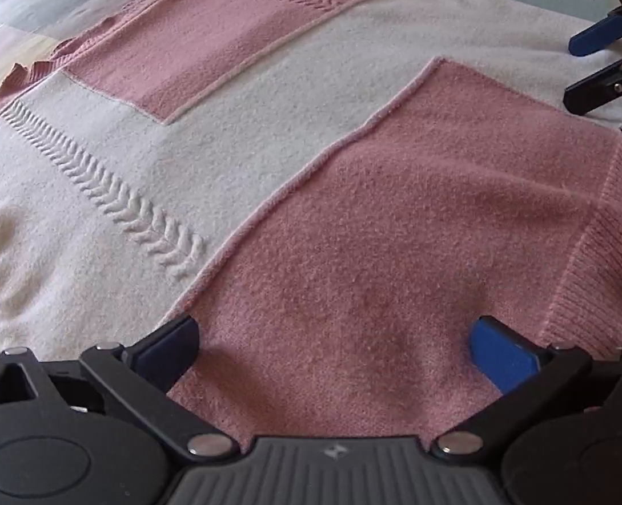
Prompt: what depth is the spot at column 161, row 429 at
Response: 6.8 centimetres

Prompt: what depth is the spot at column 199, row 405 at
Response: 14.4 centimetres

Prompt: what depth is the spot at column 267, row 321 at
Response: 15.8 centimetres

Prompt: what depth is the spot at column 28, row 205 at
Response: 21.8 centimetres

Prompt: what depth is the spot at column 265, row 149 at
Response: 21.4 centimetres

Prompt: what depth is the spot at column 156, row 81 at
Response: 26.8 centimetres

Prompt: So how far away from us is the spot at column 101, row 310 in this picture?
Response: 17.0 centimetres

Prompt: how far is it the spot at column 101, row 310 to the spot at column 267, row 321
Response: 7.6 centimetres

